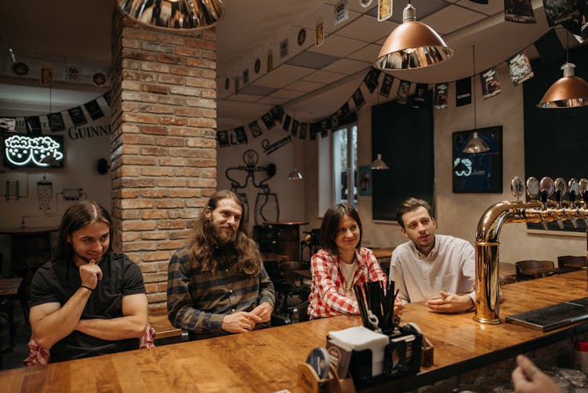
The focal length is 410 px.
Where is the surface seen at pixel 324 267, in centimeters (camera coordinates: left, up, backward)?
(-17, -40, -231)

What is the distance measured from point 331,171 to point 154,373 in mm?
9087

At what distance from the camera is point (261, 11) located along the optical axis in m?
3.99

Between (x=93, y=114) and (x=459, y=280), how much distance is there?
15.2 feet

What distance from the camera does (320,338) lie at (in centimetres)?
150

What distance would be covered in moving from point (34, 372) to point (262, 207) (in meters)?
9.33

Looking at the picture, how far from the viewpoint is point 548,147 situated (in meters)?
5.28

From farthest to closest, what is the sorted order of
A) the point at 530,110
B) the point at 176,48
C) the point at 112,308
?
the point at 530,110, the point at 176,48, the point at 112,308

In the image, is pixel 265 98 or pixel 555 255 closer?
pixel 555 255

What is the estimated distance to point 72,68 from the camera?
524 centimetres

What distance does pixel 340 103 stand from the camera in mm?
8047

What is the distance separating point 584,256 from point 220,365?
17.2 ft

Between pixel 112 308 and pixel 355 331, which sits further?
pixel 112 308

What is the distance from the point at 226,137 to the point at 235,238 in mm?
5928

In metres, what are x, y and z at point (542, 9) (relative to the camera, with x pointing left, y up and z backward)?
(-2.30, 1.73, -3.81)

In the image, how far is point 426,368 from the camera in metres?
1.20

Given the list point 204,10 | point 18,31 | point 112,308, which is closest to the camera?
point 204,10

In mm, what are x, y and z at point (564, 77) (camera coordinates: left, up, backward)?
(-1963, 864, -2975)

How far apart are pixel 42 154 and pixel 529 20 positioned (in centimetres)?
828

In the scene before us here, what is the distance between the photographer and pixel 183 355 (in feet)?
4.42

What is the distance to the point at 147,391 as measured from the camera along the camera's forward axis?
1.10 m

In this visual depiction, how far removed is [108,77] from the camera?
239 inches

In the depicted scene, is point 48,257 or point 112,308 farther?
point 48,257
